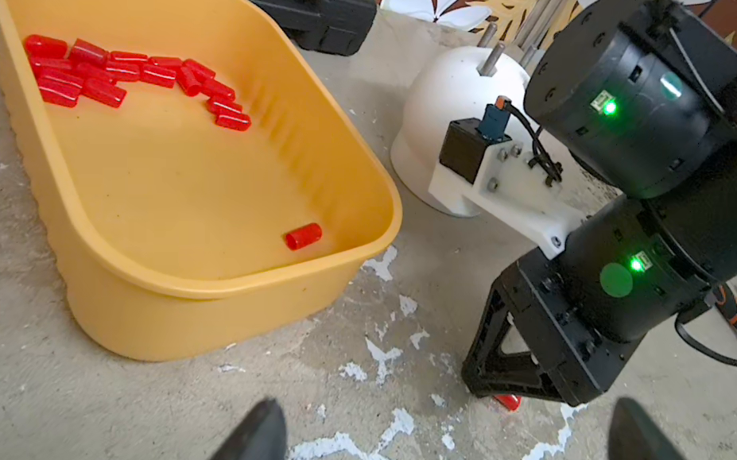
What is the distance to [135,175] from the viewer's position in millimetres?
330

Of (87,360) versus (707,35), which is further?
(87,360)

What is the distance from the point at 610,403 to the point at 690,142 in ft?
0.81

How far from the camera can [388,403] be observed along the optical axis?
0.31 meters

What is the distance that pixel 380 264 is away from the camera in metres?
0.37

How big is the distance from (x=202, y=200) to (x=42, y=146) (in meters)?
0.11

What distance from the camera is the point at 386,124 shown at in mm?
500

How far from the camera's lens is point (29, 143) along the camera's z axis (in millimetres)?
267

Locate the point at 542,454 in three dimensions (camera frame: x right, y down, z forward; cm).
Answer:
(10.4, 12.0, 32.7)

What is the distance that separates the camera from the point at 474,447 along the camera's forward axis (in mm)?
311

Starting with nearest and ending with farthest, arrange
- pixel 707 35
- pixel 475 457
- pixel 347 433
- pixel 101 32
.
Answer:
pixel 707 35 < pixel 347 433 < pixel 475 457 < pixel 101 32

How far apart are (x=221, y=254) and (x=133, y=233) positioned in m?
0.04

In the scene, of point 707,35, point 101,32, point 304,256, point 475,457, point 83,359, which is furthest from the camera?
point 101,32

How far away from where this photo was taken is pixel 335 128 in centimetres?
34.4

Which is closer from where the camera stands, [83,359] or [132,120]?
[83,359]

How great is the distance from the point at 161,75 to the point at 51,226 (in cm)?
15.7

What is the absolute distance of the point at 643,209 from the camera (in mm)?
227

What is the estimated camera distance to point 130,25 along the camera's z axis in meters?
0.38

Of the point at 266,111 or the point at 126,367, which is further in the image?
the point at 266,111

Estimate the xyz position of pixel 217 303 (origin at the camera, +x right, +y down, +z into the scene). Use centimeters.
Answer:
(-5.8, 2.5, 23.7)

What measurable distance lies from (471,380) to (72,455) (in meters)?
0.19

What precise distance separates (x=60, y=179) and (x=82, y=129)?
12.3 centimetres

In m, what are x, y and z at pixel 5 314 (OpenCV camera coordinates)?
(-0.147, 0.029, 0.258)
